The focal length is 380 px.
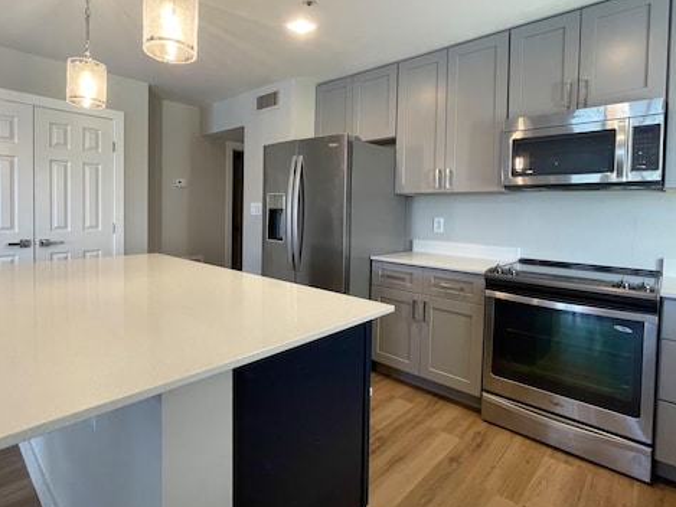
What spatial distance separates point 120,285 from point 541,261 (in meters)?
2.51

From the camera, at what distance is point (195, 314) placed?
3.87 feet

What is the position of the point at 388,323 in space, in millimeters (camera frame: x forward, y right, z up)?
(2881, 359, -498)

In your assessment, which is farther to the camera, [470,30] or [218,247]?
[218,247]

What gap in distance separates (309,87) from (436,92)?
1.25 metres

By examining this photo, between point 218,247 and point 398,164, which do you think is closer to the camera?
point 398,164

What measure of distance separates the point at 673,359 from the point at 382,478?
1.44m

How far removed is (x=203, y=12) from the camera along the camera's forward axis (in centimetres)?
218

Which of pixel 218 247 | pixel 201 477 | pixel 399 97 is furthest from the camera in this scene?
pixel 218 247

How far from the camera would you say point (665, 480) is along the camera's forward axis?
1992mm

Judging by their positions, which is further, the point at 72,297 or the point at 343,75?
the point at 343,75

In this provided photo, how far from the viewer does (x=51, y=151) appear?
10.0ft

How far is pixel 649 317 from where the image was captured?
73.7 inches

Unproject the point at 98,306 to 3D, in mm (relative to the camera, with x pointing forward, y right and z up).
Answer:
(1244, -796, -169)

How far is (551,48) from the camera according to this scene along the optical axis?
225 centimetres

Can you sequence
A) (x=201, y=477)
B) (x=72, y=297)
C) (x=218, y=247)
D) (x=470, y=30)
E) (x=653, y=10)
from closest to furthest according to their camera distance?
(x=201, y=477) → (x=72, y=297) → (x=653, y=10) → (x=470, y=30) → (x=218, y=247)

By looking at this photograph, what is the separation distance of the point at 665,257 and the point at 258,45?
2906mm

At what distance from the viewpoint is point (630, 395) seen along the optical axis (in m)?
1.96

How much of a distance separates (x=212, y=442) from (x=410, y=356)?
6.69 feet

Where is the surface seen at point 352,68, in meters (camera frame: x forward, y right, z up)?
(3.10, 0.11, 1.56)

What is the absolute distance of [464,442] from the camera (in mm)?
2216

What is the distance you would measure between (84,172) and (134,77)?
100 centimetres

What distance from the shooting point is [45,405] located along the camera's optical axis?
0.65 m
